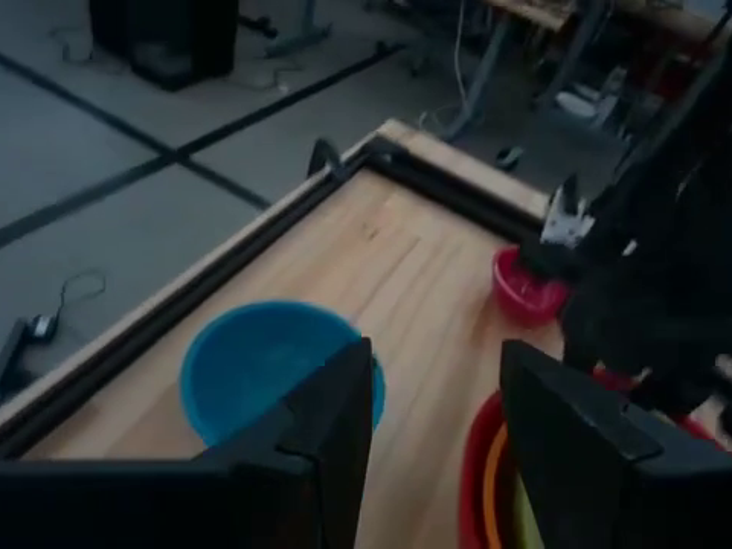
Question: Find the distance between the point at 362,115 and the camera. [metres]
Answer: 2.77 m

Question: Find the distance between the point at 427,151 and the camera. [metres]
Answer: 0.84 m

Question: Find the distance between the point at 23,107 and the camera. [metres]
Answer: 2.08 m

